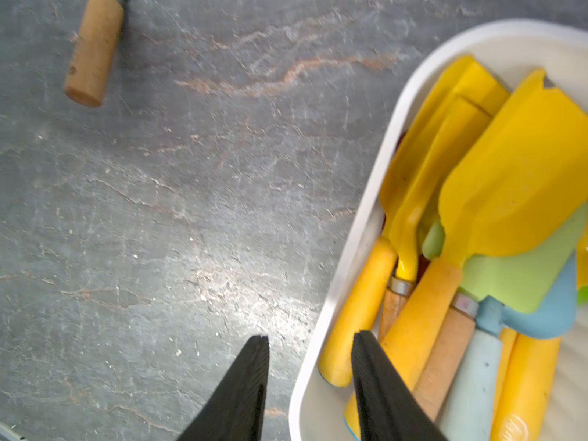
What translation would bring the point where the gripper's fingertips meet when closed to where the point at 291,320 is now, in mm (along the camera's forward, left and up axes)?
(109, 8, -28)

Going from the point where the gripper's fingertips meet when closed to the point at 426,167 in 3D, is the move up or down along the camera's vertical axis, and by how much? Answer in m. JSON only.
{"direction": "up", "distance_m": 0.076}

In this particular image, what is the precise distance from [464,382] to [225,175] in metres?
0.208

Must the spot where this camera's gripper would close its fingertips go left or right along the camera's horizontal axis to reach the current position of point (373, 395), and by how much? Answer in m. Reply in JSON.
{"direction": "right", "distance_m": 0.017}

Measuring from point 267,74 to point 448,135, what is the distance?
0.455 feet

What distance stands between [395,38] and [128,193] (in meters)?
0.248

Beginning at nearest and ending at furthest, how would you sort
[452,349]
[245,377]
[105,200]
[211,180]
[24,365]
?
[245,377]
[452,349]
[211,180]
[105,200]
[24,365]

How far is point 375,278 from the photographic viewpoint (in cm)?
15.3

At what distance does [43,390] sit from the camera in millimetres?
269

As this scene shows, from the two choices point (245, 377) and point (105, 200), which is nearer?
point (245, 377)

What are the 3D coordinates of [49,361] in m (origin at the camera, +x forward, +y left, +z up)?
(0.264, 0.240, -0.130)

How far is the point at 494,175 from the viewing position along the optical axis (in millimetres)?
129

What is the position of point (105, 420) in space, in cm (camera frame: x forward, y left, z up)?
(25.5, 18.0, -17.9)

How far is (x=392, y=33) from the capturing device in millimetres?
170

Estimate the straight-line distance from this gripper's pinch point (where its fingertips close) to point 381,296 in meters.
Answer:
0.076

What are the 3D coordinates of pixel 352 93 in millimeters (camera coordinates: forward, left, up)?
(180, -44, 89)

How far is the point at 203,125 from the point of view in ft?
0.683

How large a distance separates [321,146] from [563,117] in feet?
0.450

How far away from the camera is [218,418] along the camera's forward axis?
64 millimetres

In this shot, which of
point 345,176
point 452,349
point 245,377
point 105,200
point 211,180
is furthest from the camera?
point 105,200

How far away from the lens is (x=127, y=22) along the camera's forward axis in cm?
21.5

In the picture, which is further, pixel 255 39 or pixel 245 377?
pixel 255 39

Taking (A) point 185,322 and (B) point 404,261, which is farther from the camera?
(A) point 185,322

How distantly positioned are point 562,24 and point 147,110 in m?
0.311

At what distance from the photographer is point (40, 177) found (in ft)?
0.816

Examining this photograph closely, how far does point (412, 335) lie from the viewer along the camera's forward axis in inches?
5.23

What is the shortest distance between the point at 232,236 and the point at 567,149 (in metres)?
0.220
